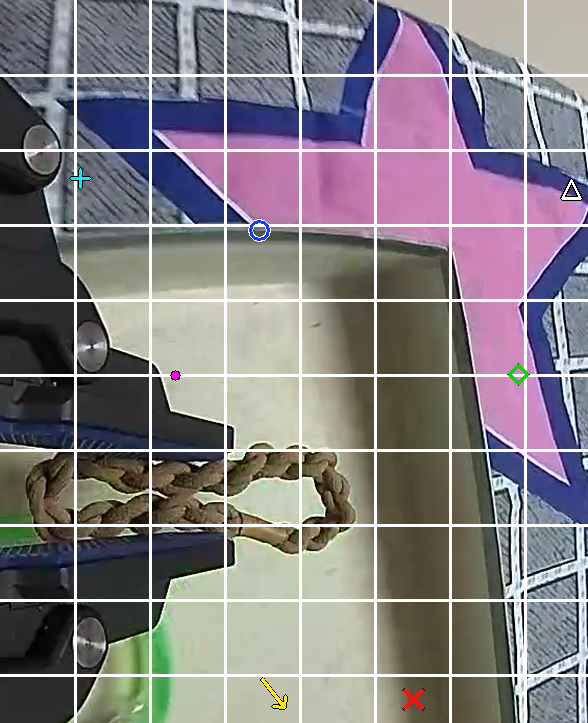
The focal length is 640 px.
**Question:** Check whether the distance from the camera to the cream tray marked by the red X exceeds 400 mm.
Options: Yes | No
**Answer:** No

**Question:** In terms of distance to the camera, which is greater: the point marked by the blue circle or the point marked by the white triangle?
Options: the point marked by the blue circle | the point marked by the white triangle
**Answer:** the point marked by the white triangle

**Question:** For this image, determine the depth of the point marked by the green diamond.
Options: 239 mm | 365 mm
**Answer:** 239 mm

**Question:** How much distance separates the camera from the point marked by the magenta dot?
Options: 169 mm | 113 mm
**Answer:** 169 mm

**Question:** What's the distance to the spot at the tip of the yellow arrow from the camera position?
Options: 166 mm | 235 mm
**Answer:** 166 mm

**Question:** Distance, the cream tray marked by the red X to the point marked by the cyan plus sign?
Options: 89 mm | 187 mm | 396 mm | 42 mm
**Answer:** 187 mm

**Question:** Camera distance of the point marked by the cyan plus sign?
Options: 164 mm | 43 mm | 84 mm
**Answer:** 164 mm

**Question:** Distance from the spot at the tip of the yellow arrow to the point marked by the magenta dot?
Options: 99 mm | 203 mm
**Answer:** 99 mm

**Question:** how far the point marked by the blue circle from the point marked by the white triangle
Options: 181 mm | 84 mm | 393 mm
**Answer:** 181 mm

